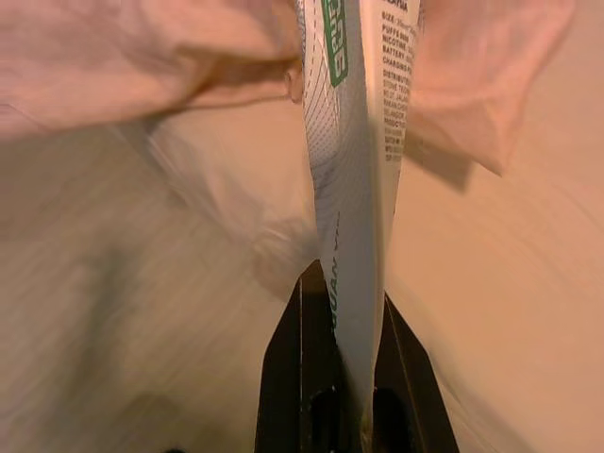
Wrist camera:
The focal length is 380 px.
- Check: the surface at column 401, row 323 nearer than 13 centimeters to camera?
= yes
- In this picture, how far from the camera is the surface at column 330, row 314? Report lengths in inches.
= 3.0
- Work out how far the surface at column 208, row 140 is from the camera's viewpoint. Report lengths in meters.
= 0.309
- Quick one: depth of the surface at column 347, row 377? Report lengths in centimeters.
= 6.9
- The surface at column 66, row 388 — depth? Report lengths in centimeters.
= 80.0
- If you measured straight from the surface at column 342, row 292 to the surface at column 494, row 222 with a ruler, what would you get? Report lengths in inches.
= 9.1
